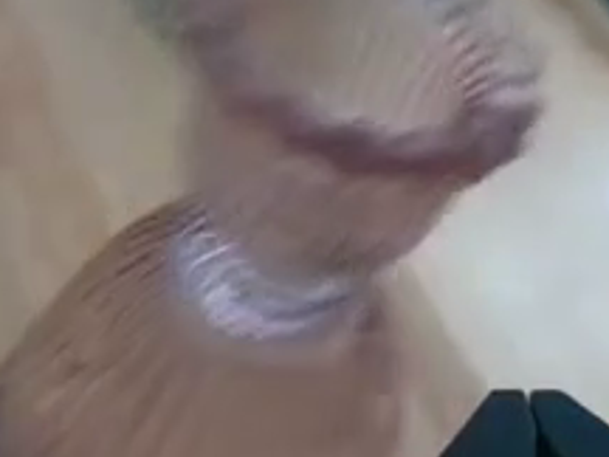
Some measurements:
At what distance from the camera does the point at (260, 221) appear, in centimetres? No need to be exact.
Around 11 cm.
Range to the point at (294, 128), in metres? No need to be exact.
Around 0.10 m.
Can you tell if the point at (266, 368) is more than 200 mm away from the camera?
Nope.
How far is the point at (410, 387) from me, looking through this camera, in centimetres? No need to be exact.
Around 18 cm.
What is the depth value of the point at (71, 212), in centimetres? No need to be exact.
Around 19 cm.
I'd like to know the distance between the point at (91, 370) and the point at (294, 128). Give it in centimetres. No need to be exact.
Around 6 cm.
